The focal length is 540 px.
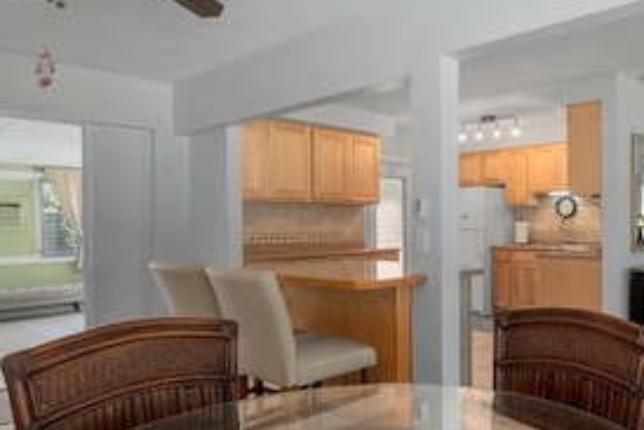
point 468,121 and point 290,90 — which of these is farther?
point 468,121

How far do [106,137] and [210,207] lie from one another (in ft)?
3.05

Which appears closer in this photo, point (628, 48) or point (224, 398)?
point (224, 398)

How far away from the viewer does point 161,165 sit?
511 cm

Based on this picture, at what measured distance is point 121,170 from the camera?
499cm

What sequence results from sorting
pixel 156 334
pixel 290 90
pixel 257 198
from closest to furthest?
pixel 156 334, pixel 290 90, pixel 257 198

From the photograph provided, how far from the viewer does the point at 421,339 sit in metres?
2.71

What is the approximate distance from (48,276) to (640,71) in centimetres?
807

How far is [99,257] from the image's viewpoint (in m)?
4.89

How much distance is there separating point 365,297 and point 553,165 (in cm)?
373

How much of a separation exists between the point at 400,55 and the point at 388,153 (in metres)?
4.01

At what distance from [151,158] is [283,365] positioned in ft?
10.0

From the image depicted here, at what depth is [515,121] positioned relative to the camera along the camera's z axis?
18.0 feet

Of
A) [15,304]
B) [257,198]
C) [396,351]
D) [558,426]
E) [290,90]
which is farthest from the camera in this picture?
[15,304]

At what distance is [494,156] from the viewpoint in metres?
6.28

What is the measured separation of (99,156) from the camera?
4.91 meters

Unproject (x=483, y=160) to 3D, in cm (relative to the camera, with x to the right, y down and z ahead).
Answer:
(205, -68, 640)

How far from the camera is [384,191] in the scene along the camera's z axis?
696 cm

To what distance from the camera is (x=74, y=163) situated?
8958mm

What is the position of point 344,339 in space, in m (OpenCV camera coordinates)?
(0.17, 0.68, 3.02)

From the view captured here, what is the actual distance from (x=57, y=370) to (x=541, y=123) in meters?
5.47

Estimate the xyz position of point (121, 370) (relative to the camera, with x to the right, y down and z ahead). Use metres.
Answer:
(-0.50, 0.43, 1.68)

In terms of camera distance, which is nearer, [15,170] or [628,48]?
[628,48]
